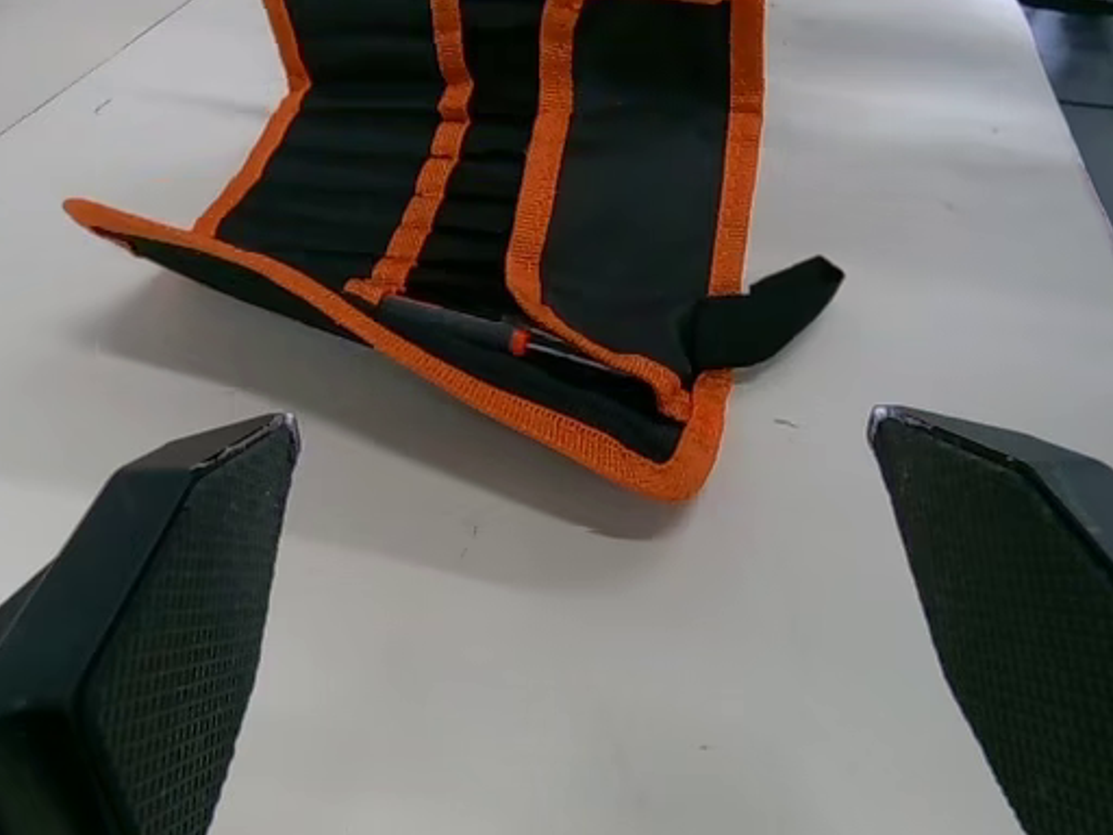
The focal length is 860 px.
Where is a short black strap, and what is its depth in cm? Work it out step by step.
Pixel: (738, 329)
Endpoints: (754, 285), (780, 349)
Span in pixels = √((780 - 754)² + (349 - 285)²) = 69 px
Real span ≈ 1.9 cm
Distance from the camera = focal length × real span / span in pixels = 860 × 1.9 / 69 = 23.7 cm
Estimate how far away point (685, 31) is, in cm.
24.5
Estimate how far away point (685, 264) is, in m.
0.237
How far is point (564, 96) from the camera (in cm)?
26.3
